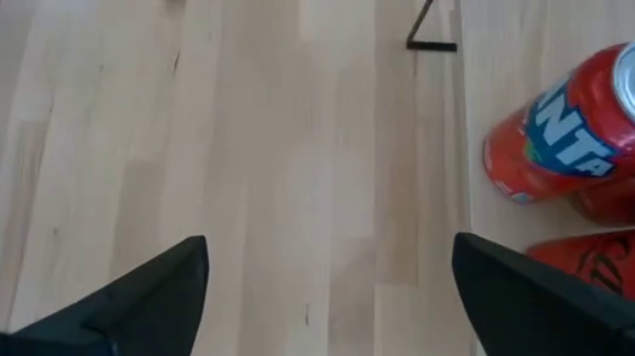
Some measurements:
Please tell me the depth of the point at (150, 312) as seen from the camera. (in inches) 2.7 inches
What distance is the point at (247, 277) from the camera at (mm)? 413 millimeters
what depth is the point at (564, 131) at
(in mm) 223 millimeters
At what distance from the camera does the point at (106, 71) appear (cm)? 45.8 centimeters
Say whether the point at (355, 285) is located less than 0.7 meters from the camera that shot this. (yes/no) Yes
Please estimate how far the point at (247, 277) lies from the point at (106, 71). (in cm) 29.5 centimeters
